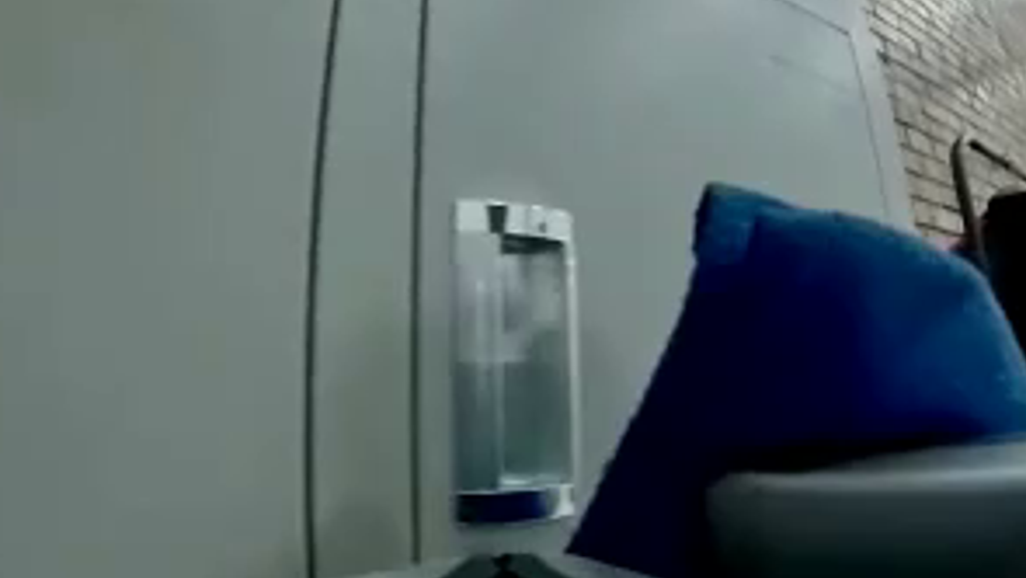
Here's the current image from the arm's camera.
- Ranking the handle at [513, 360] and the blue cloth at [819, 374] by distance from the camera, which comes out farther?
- The handle
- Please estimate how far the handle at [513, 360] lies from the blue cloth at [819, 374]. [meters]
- 0.103 m
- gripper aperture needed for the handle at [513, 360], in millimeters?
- 42 mm
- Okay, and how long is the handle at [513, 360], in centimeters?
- 10.6 cm
